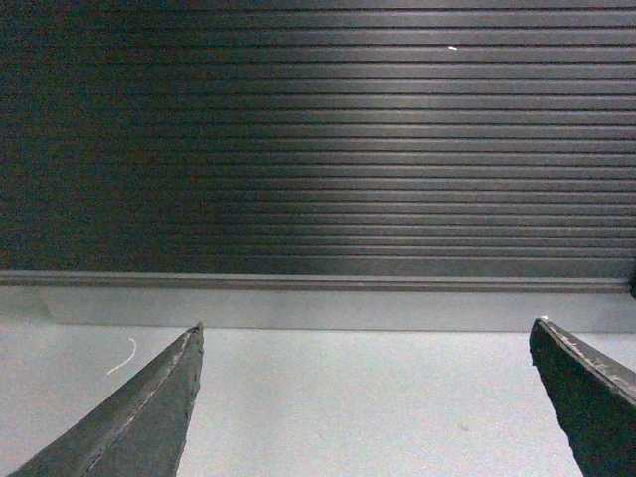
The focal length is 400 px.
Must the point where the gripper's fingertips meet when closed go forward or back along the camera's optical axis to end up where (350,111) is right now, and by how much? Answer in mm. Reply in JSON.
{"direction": "forward", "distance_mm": 525}

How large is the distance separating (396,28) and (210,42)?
0.271 metres

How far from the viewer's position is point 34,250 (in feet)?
2.543

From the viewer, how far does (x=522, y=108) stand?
0.617 m

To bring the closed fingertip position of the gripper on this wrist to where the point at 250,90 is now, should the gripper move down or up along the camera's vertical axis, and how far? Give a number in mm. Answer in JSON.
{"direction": "up", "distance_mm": 263}

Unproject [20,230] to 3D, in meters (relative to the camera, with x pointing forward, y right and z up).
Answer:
(0.752, -0.584, 0.031)

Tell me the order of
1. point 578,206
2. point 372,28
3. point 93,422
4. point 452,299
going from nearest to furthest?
point 93,422 → point 372,28 → point 578,206 → point 452,299

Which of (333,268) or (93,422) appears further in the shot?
(333,268)

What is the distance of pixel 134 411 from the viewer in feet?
0.236

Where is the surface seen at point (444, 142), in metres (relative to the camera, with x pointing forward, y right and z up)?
(0.644, 0.193, 0.169)

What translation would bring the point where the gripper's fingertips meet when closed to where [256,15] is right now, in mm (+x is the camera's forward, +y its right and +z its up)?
(461, -107, 352)

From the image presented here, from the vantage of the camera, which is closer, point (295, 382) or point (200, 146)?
point (200, 146)

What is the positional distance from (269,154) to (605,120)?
1.756 ft

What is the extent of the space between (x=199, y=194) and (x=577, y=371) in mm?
686

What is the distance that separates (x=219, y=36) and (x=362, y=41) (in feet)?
0.685

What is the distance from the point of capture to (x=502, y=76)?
0.593 metres

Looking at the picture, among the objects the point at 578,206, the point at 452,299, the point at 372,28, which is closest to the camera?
the point at 372,28

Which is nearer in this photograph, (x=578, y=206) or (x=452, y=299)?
(x=578, y=206)

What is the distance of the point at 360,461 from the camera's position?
2.131 ft

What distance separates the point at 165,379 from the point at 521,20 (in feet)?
2.182

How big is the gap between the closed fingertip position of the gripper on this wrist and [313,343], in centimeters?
80.1

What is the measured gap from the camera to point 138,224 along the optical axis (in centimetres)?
73.2

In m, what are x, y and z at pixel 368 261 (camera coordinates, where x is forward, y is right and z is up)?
(0.759, 0.080, -0.030)

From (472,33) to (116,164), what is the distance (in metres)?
0.602

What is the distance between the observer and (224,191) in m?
0.694

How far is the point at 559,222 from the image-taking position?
0.706 meters

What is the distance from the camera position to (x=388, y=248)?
744mm
